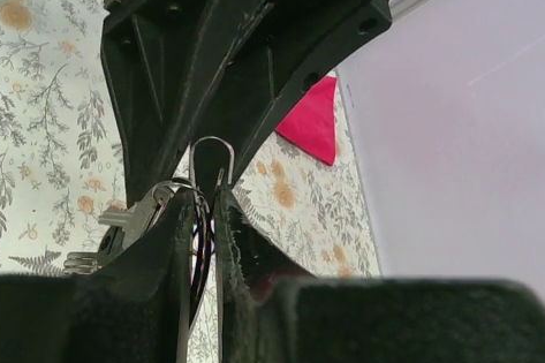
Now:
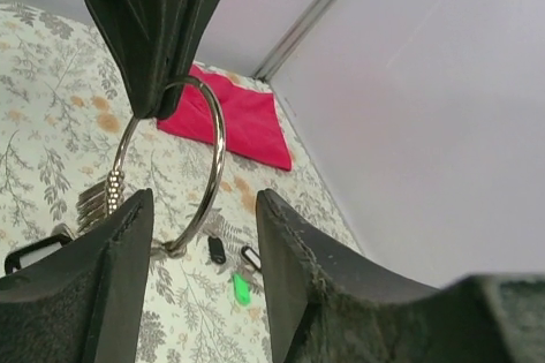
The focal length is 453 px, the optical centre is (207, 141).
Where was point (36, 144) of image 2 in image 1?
[81, 83]
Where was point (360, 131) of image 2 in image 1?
[416, 145]
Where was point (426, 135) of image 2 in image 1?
[488, 171]
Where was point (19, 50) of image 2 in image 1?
out of view
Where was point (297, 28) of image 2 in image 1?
hidden
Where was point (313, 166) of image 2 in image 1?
[356, 166]
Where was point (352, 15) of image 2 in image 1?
[447, 17]
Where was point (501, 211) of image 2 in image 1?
[543, 276]
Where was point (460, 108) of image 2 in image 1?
[535, 155]
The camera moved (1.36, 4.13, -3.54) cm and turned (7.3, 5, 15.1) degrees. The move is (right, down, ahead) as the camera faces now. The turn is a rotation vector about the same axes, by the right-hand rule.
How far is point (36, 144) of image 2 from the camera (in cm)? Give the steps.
Same point in image 1: (81, 83)
Lens distortion: small
Corrected for the turn = (81, 83) rotated by (-7.3, -5, -15.1) degrees = (35, 180)
Disparity in y = 180 - 144 = 36 px
Pixels from centre = 180 - 141 = 39 px
Depth = (focal length * move down - pixels from centre * move ahead) / disparity = (453 * 4.13 - 39 * (-3.54)) / 36 = (1870.89 - (-138.06)) / 36 = 2008.95 / 36 = 55.8 cm
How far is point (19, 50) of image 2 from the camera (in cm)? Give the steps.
Same point in image 1: out of view, so can't triangulate
Estimated depth ≈ 65.7 cm
